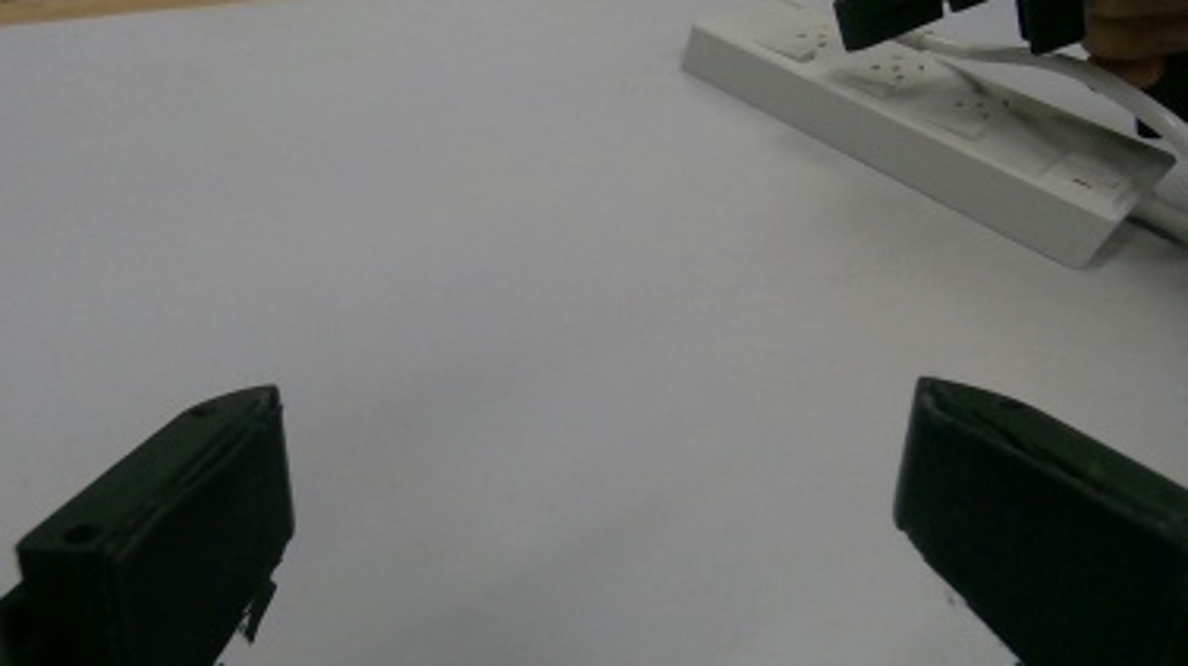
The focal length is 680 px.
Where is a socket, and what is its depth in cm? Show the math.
Location: (1010, 158)
Edge pixels: (692, 31), (1127, 213)
Size in the image = sqrt((1127 - 692)^2 + (213 - 31)^2) = 472 px
True size: about 20.8 cm
Distance from the camera = focal length * true size / size in the image = 680 * 20.8 / 472 = 30.0 cm
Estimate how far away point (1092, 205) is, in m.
0.261
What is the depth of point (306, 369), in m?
0.204
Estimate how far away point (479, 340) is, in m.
0.218
